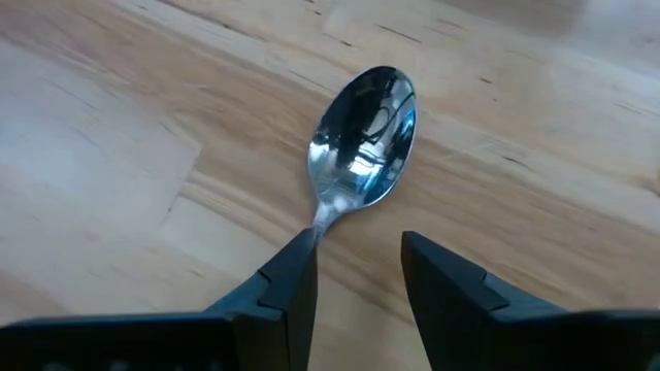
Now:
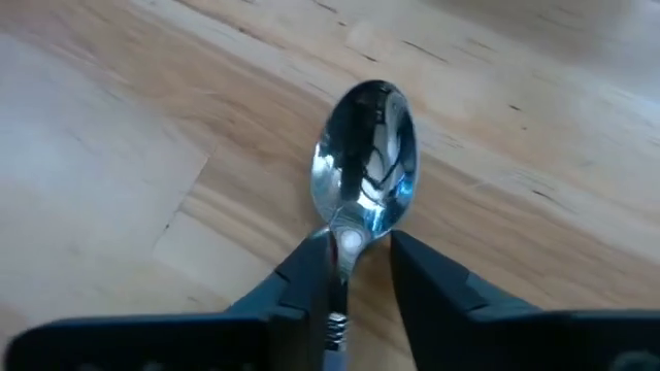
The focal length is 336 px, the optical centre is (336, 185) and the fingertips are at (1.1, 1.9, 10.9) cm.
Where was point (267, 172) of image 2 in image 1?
[256, 155]
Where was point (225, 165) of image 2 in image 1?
[218, 151]
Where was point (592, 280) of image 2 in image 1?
[563, 238]
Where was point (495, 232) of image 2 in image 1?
[470, 198]
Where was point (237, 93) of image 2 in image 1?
[226, 85]
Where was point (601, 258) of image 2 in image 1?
[572, 217]
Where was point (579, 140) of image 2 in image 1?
[548, 108]
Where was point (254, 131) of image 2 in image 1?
[241, 118]
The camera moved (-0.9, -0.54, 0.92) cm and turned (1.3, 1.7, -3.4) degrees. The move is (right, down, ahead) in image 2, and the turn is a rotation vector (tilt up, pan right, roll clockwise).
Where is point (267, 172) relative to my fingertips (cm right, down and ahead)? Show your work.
Match in image 1: (256, 155)
Lens distortion: small
Without the rotation = (256, 155) rotated by (-1.3, -1.7, 3.4) degrees = (247, 157)
Disparity in x = 247 - 267 = -20 px
Pixels from centre = 247 - 336 = -89 px
Depth = (focal length × move right - pixels from centre × move ahead) / disparity = (336 × (-0.9) - (-89) × 0.92) / (-20) = (-302.4 - (-81.88)) / (-20) = -220.52 / (-20) = 11.0 cm
Right of the camera = (x - centre x) × depth / focal length = (267 - 336) × 11.0 / 336 = -2.3 cm
Down from the camera = (y - centre y) × depth / focal length = (172 - 185) × 11.0 / 336 = -0.4 cm
Offset = (right, down, depth) - fingertips = (-2.3, -0.4, 11.0) - (1.1, 1.9, 10.9) = (-3.4, -2.3, 0.1) cm
If I closed now, would that point be between the fingertips? no
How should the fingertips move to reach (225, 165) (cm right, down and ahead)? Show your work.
Match in image 1: (218, 151)
Lens distortion: small
Without the rotation = (218, 151) rotated by (-1.3, -1.7, 3.4) degrees = (209, 151)
Disparity in x = 209 - 225 = -16 px
Pixels from centre = 209 - 336 = -127 px
Depth = (focal length × move right - pixels from centre × move ahead) / disparity = (336 × (-0.9) - (-127) × 0.92) / (-16) = (-302.4 - (-116.84)) / (-16) = -185.56 / (-16) = 11.6 cm
Right of the camera = (x - centre x) × depth / focal length = (225 - 336) × 11.6 / 336 = -3.8 cm
Down from the camera = (y - centre y) × depth / focal length = (165 - 185) × 11.6 / 336 = -0.7 cm
Offset = (right, down, depth) - fingertips = (-3.8, -0.7, 11.6) - (1.1, 1.9, 10.9) = (-4.9, -2.6, 0.7) cm
If I closed now, would that point be between the fingertips? no
